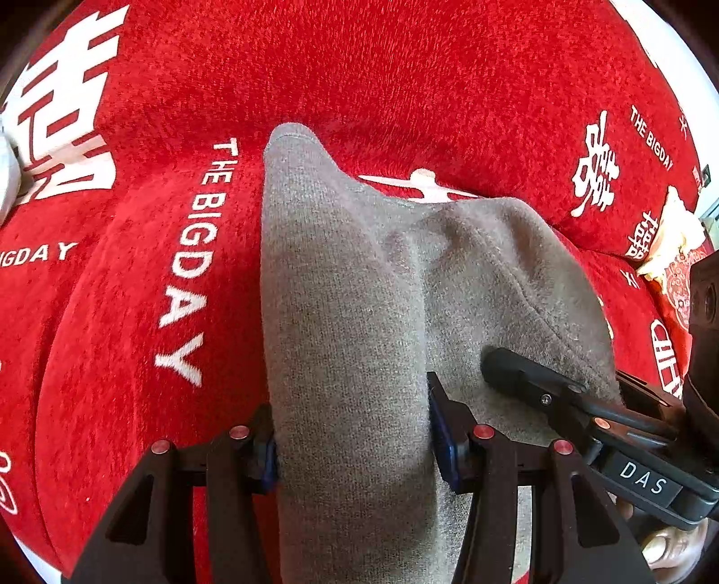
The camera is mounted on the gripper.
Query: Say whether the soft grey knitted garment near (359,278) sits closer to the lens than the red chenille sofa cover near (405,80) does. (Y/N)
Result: Y.
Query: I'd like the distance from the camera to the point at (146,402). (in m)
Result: 0.118 meters.
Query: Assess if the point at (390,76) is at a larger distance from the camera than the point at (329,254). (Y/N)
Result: Y.
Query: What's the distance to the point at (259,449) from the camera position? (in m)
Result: 0.071 meters.
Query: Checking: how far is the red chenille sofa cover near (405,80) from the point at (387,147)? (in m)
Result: 0.086 meters.
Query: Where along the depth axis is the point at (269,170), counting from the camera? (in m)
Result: 0.129 meters.
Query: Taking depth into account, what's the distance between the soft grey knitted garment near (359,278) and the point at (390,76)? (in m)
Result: 0.240 meters.
